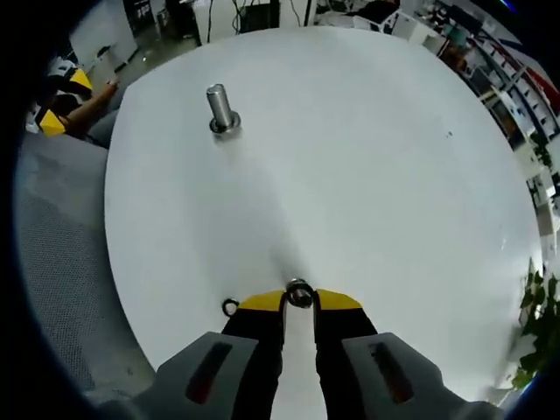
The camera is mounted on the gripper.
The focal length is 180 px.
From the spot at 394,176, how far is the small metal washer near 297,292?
Best guess: 17.1 centimetres.
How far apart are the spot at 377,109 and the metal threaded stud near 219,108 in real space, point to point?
Roughly 22.1 centimetres in a straight line.
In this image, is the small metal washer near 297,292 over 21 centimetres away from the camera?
nope
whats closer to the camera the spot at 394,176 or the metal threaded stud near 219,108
The metal threaded stud near 219,108 is closest.
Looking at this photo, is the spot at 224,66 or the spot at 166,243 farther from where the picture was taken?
Farther: the spot at 224,66
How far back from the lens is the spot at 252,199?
Roughly 17.8 centimetres from the viewpoint.
